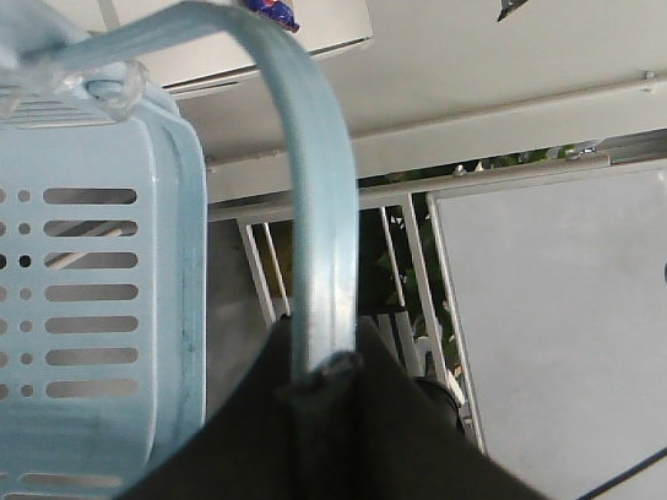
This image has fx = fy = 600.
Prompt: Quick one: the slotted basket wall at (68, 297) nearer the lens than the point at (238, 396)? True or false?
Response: false

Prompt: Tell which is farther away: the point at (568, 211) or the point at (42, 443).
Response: the point at (568, 211)

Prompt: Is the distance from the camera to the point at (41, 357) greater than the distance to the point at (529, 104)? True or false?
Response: false

